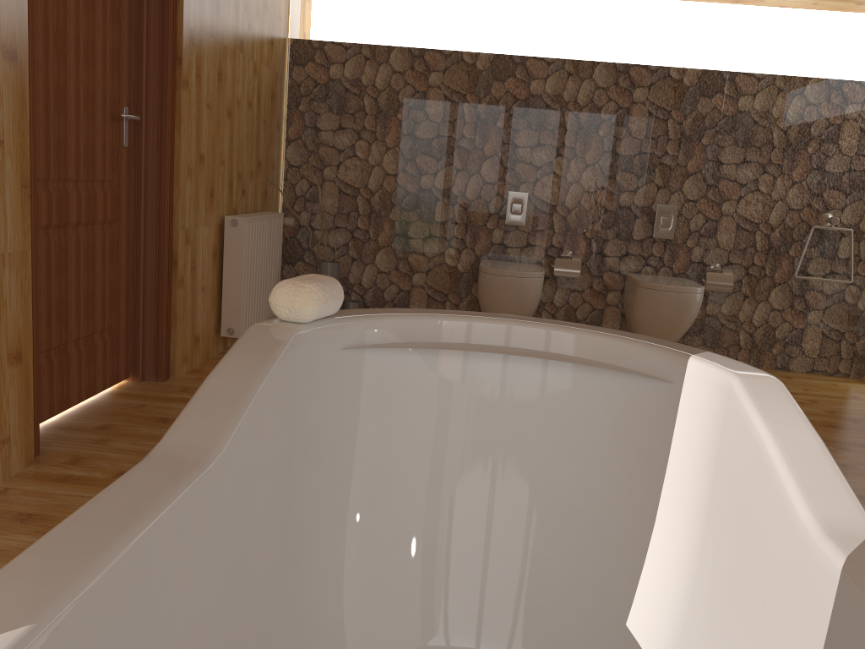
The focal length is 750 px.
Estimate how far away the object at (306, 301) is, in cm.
132.7
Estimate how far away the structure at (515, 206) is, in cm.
450.3
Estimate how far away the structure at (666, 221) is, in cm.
444.4
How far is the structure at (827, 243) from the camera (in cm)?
433.6
